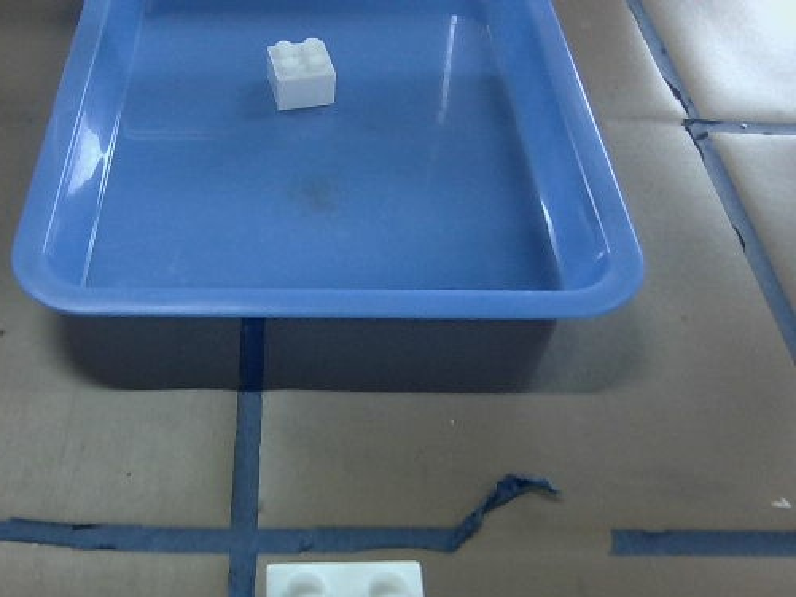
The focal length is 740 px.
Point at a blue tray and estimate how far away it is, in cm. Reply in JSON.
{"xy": [451, 191], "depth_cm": 37.6}
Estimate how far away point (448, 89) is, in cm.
42.4
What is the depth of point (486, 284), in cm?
34.1
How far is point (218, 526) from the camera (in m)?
0.274
